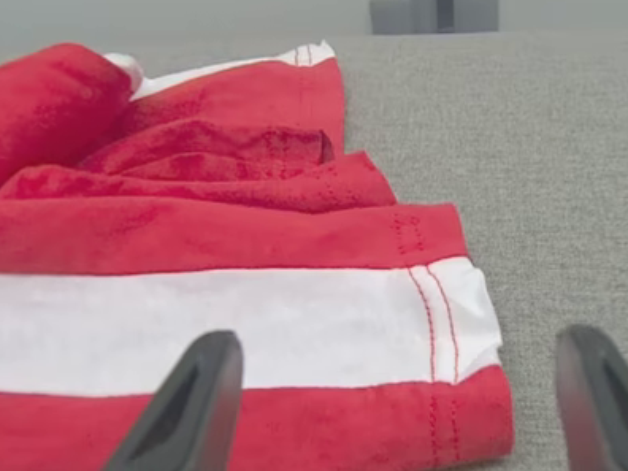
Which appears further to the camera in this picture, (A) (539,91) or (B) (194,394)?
(A) (539,91)

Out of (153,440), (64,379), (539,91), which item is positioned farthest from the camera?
(539,91)

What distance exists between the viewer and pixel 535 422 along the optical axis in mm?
186

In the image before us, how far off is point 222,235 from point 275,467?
64 millimetres

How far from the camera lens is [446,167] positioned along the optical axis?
272mm

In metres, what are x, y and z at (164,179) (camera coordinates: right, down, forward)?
(-0.044, -0.016, 0.238)

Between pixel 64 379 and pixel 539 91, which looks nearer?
pixel 64 379

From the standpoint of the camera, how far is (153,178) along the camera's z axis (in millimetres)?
236

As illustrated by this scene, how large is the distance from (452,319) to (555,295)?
44 mm

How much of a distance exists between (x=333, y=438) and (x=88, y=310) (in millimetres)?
69

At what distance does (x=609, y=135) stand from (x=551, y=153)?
0.96 inches

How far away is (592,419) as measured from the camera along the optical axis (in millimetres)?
84

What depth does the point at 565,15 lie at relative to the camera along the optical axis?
2.272 feet

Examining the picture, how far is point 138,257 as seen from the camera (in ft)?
0.677

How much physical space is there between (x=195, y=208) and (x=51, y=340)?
1.95 inches

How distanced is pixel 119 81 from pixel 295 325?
105mm

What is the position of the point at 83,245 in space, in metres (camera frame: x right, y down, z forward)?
(-0.058, 0.002, 0.206)

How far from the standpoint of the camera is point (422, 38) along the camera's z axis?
37.0cm

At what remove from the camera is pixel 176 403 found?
0.093 m

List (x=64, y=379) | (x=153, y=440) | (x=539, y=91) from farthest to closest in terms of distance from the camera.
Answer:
(x=539, y=91) > (x=64, y=379) > (x=153, y=440)

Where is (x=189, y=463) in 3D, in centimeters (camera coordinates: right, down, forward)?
(-1.3, 2.4, 8.4)

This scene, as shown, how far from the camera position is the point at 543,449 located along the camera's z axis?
7.11 inches

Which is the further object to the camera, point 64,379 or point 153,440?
point 64,379
